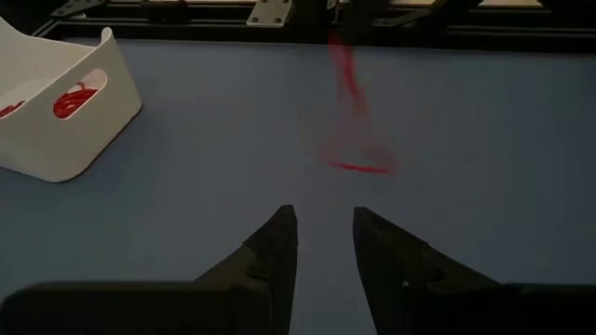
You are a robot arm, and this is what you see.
Point 350,300 and point 92,245: how much farther off is the second one?
[A] 11 centimeters
[B] 6 centimeters
[C] 19 centimeters
[D] 4 centimeters
D
How much further from the lens than point 499,257 is point 332,134?
[A] 18 centimeters
[B] 26 centimeters
[C] 8 centimeters
[D] 12 centimeters
C
What is the Euclidean distance between point 294,42 and point 350,300?
[A] 31 centimeters
[B] 16 centimeters
A
